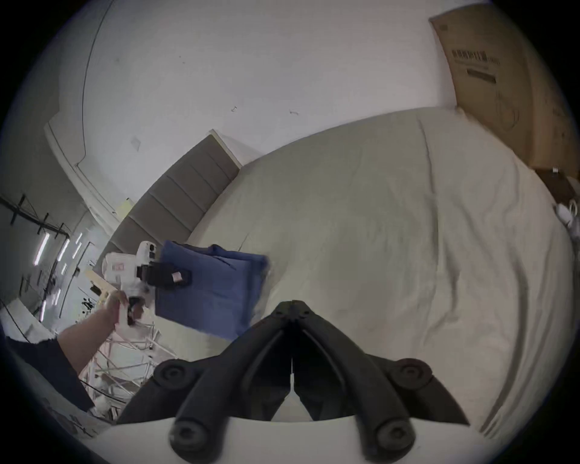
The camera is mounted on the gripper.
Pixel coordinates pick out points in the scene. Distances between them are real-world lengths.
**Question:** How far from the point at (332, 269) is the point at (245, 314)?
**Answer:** 20.3 centimetres.

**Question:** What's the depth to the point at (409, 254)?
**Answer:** 24.2 centimetres.

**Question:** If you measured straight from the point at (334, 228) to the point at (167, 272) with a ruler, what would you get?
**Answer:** 37.8 centimetres.

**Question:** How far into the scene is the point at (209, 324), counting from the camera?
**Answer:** 32.2 centimetres.

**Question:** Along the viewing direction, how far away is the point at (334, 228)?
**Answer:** 36.6 centimetres.

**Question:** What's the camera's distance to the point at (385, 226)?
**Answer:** 30.2 centimetres.

